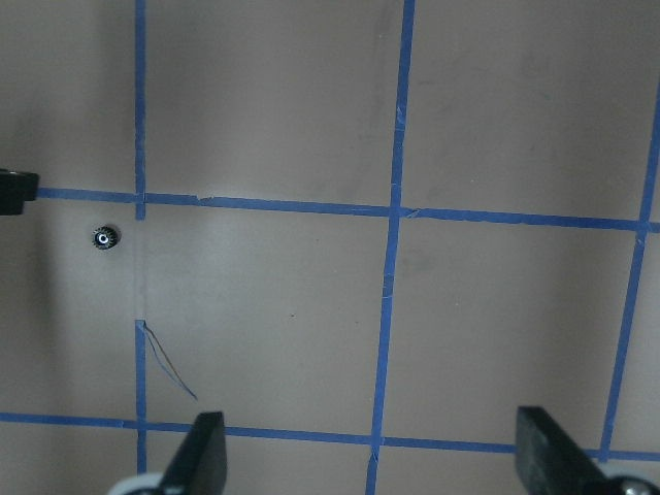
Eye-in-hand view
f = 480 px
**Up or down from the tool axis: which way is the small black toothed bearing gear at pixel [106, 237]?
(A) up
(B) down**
A

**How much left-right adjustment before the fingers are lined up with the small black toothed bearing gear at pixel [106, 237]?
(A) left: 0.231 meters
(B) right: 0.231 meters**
A

